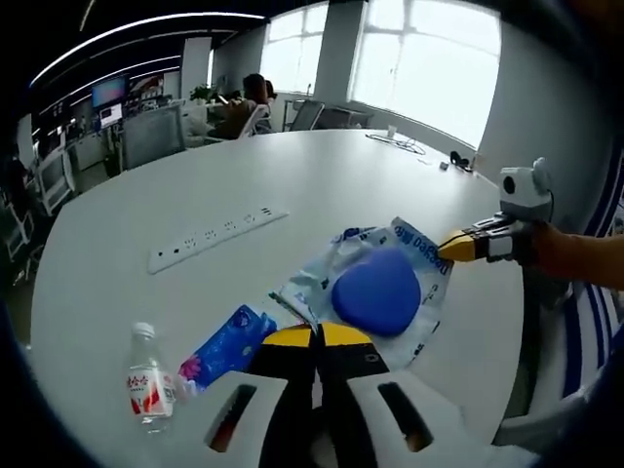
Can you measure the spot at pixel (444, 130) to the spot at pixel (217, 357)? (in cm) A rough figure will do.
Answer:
That's roughly 250 cm.
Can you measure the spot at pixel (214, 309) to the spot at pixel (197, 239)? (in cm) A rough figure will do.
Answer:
That's roughly 15 cm.
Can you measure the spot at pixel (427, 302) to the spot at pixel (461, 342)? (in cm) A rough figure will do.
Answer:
That's roughly 16 cm.
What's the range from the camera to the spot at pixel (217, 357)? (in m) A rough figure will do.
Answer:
About 0.18 m from the camera.
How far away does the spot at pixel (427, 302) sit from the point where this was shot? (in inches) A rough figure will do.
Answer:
Roughly 7 in.
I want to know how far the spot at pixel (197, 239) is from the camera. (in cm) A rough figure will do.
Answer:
That's 33 cm.
